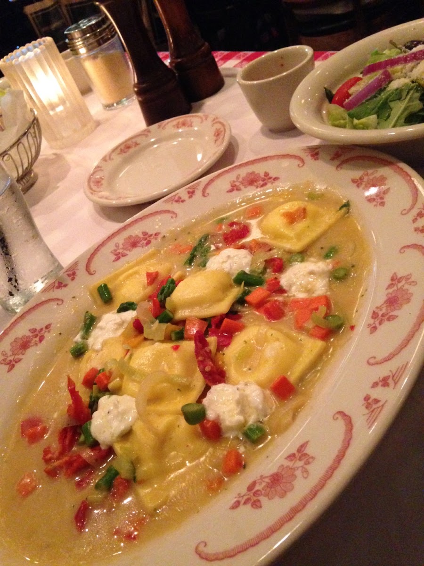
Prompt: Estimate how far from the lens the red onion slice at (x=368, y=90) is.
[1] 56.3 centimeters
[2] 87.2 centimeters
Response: [1] 56.3 centimeters

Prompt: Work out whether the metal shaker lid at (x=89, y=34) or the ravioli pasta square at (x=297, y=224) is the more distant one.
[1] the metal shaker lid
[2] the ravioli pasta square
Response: [1] the metal shaker lid

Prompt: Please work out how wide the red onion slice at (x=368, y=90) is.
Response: 0.9 centimeters

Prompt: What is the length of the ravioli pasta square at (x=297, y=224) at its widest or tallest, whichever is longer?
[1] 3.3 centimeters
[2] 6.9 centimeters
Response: [2] 6.9 centimeters

